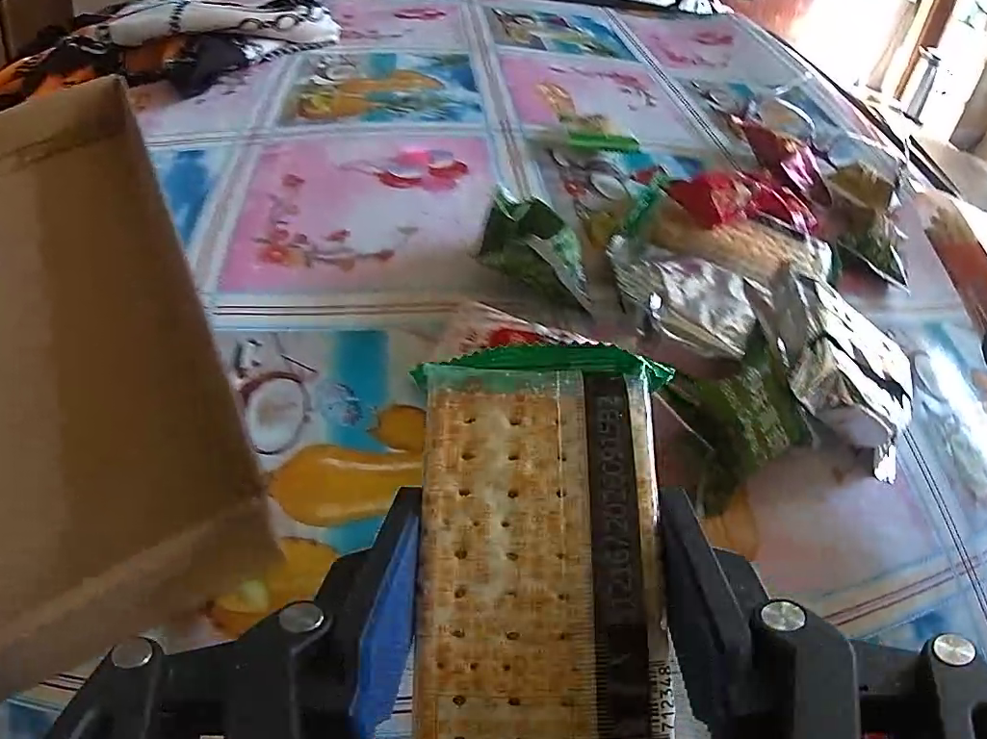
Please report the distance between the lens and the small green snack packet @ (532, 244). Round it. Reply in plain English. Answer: The camera is separated from the small green snack packet @ (532, 244) by 21 cm.
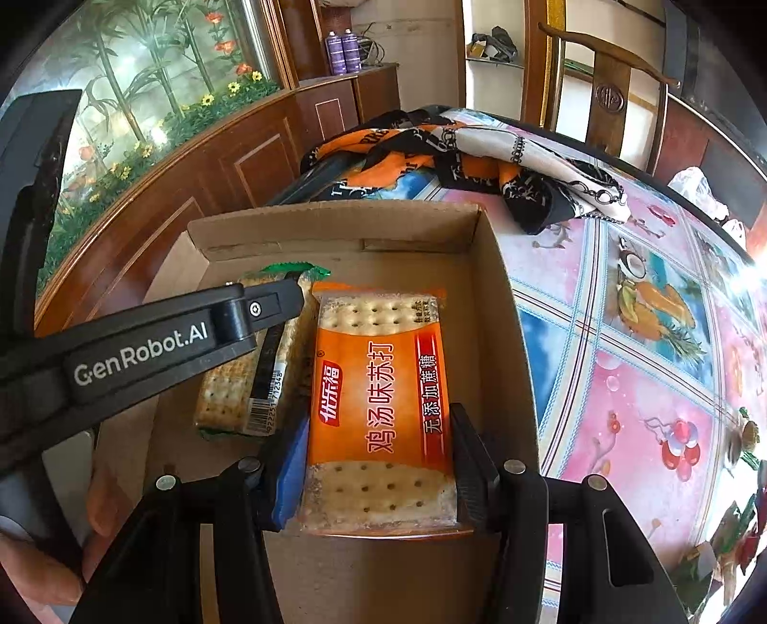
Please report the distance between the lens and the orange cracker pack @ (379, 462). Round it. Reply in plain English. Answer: The camera is separated from the orange cracker pack @ (379, 462) by 10 cm.
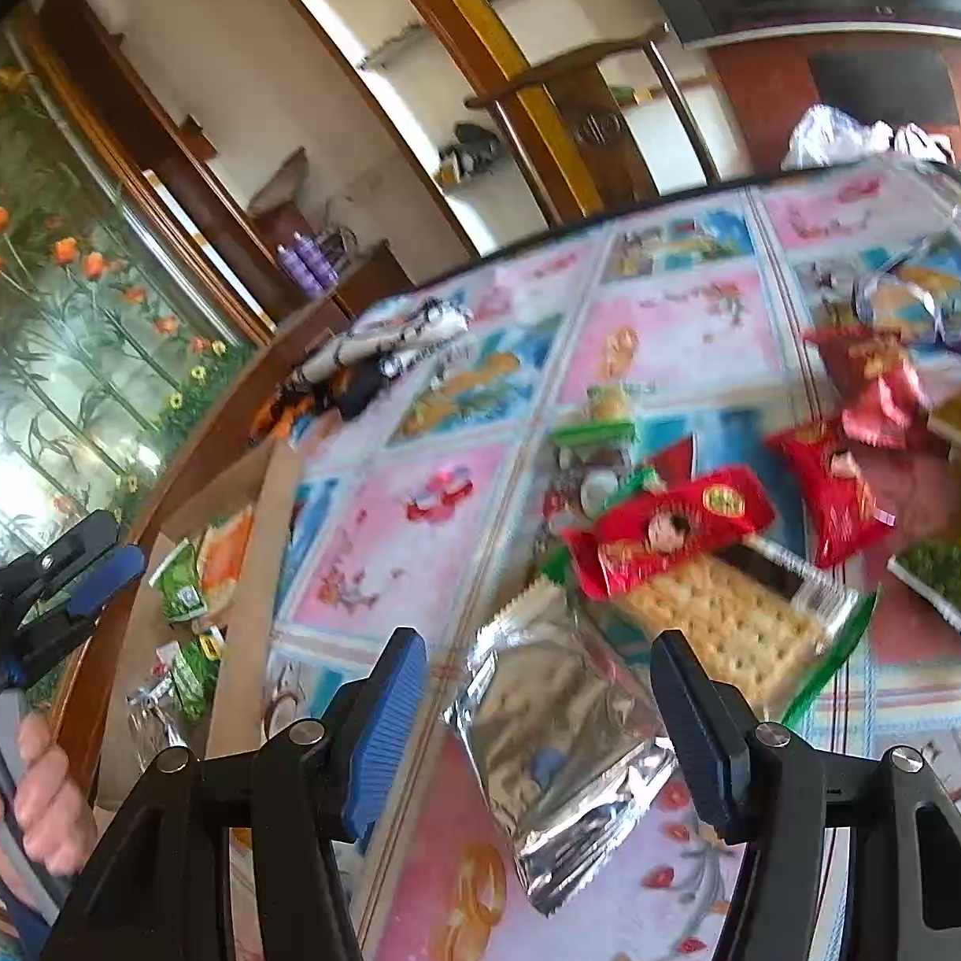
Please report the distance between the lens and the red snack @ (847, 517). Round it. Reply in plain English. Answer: The camera is separated from the red snack @ (847, 517) by 14 cm.
